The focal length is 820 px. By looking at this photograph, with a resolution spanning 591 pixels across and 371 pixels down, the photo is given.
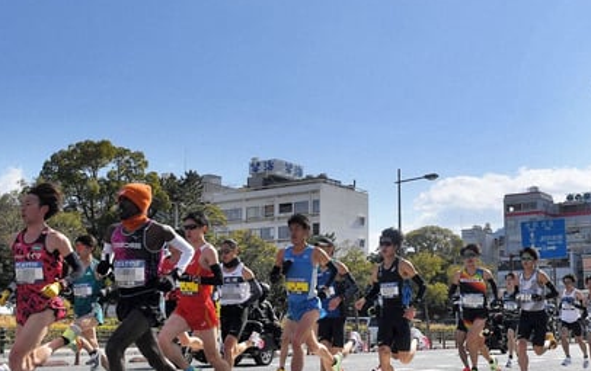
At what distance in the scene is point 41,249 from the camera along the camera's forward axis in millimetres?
7142

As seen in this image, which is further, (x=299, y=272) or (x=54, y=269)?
(x=299, y=272)

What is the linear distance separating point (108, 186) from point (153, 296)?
47.0 metres

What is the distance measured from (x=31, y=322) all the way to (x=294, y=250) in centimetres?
350

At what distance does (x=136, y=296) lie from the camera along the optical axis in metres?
6.73

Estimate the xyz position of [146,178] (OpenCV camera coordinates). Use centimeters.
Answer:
(-965, -47, 5383)

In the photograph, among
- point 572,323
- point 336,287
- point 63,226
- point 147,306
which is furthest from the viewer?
point 63,226

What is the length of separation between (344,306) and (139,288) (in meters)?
6.08

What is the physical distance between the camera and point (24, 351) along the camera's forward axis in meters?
6.77

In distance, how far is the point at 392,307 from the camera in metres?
9.84

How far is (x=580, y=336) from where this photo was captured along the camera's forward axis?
16361 mm

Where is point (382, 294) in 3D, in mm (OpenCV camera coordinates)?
(1055, 1329, 9974)

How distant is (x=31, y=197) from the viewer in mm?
7090

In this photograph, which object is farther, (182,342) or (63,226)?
(63,226)

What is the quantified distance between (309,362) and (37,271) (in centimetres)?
1182

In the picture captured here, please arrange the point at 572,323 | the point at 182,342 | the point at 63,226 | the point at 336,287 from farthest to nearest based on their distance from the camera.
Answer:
the point at 63,226
the point at 572,323
the point at 336,287
the point at 182,342

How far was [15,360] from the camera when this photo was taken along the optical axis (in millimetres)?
6733

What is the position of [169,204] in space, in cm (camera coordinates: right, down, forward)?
(-859, 129, 5676)

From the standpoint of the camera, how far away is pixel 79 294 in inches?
478

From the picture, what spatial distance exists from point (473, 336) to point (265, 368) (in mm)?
5272

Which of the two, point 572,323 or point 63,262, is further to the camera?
point 572,323

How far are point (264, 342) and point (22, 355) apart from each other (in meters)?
11.0

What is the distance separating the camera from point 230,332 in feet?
34.6
